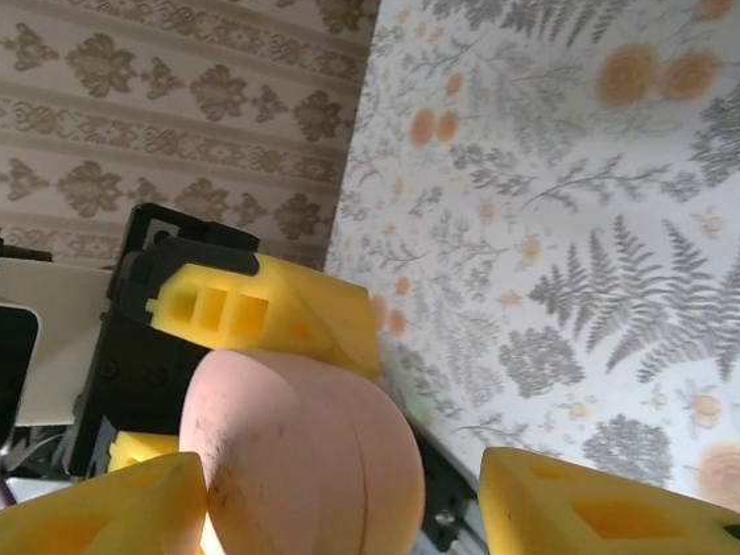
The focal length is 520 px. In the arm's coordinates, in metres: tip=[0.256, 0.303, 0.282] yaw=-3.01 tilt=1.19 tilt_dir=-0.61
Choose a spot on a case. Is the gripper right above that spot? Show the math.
Case: at (306, 462)
Spot straight below the gripper: (342, 472)
Offset right in the image ≈ 0.012 m, ignoring height (the point only appears left of the landing spot because of the viewpoint)
Offset up in the image ≈ 0.004 m
Image right, in the arm's axes = (cos(yaw), sin(yaw)) = (cos(-3.01), sin(-3.01)) = (-0.991, -0.131)
Image up, in the arm's axes = (-sin(yaw), cos(yaw)) = (0.131, -0.991)
Move = offset right * image right + offset up * image up = 0.012 * (-0.991, -0.131) + 0.004 * (0.131, -0.991) = (-0.011, -0.006) m
Target = tip + move = (0.256, 0.303) + (-0.011, -0.006) = (0.245, 0.297) m
Distance to move = sqrt((-0.011)^2 + (-0.006)^2) = 0.013 m
Lined up (within 0.02 m)? 0.013 < 0.02, so yes
